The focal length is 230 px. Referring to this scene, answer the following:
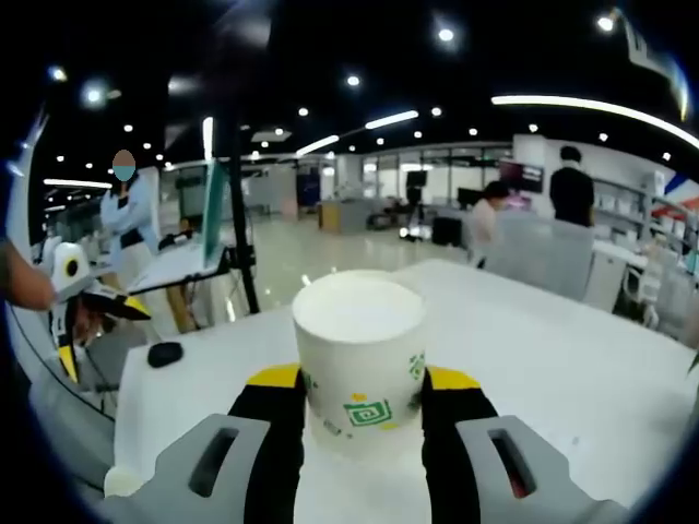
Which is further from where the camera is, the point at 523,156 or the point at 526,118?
the point at 523,156

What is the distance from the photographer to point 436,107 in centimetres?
312.0

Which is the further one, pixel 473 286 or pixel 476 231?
pixel 476 231

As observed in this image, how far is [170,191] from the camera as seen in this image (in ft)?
14.797

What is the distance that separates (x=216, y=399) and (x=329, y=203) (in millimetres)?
5322

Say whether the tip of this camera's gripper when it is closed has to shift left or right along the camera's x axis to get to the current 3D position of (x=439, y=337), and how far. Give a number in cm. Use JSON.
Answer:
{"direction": "right", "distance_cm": 16.1}

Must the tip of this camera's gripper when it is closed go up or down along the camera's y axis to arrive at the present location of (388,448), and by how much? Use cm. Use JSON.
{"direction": "down", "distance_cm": 3.3}

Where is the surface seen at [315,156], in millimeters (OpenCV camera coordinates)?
(-1189, -2860, 5515)

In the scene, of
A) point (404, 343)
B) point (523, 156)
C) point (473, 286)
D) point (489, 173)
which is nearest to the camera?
point (404, 343)

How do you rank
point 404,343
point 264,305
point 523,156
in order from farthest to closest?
point 523,156, point 264,305, point 404,343

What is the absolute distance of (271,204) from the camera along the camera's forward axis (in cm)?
565.7

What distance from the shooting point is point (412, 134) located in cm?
514.9

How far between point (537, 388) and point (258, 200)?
6.347 meters

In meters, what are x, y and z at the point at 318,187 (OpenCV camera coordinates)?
(-1.104, -2.062, 5.770)

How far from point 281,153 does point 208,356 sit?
6.131 m

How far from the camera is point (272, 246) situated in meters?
4.509

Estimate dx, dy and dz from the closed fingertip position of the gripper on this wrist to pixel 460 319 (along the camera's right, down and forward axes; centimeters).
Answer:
(23.7, 7.8, 40.3)

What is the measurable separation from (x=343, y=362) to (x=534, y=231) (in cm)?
93.2

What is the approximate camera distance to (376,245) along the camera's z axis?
448.8 cm

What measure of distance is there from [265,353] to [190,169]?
6.624 m

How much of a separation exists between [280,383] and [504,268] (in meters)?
0.940

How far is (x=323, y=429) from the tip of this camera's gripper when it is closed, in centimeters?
5.3

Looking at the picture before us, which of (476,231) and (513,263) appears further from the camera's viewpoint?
(476,231)

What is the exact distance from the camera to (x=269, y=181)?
18.013 feet

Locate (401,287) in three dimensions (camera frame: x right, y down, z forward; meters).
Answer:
(0.017, 0.009, 0.094)

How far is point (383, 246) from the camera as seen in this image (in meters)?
4.414

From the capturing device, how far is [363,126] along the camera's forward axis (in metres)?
4.511
